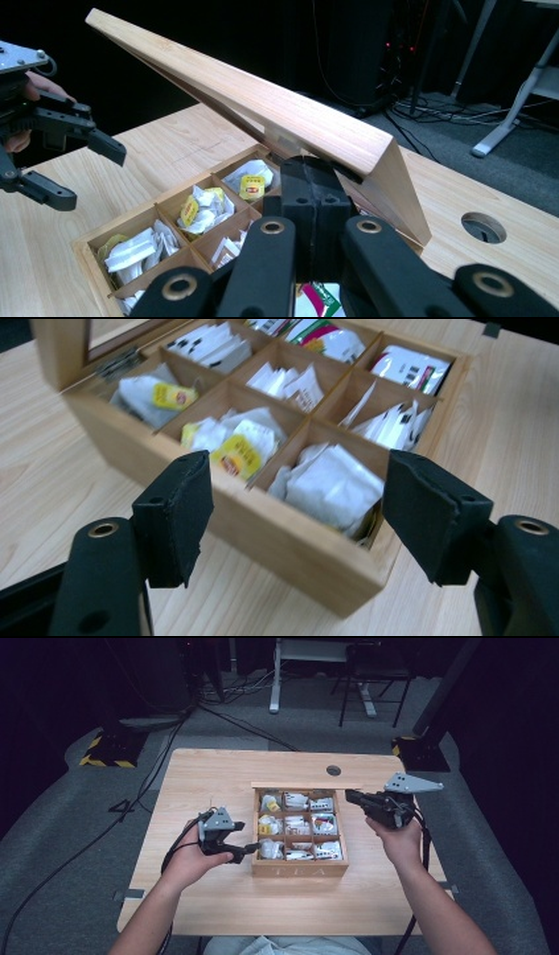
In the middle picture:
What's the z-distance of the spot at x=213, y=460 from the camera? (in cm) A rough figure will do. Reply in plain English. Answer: The spot at x=213, y=460 has a depth from the camera of 17 cm.
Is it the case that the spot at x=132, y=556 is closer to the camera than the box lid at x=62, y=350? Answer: Yes.
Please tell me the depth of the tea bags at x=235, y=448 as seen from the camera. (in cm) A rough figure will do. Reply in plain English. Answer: The camera sees the tea bags at x=235, y=448 at a depth of 18 cm.
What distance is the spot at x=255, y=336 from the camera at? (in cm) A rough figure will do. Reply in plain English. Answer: The estimated depth of the spot at x=255, y=336 from the camera is 25 cm.
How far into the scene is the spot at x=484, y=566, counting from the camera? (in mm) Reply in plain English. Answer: The depth of the spot at x=484, y=566 is 69 mm.
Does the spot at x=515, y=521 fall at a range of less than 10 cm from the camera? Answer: Yes.
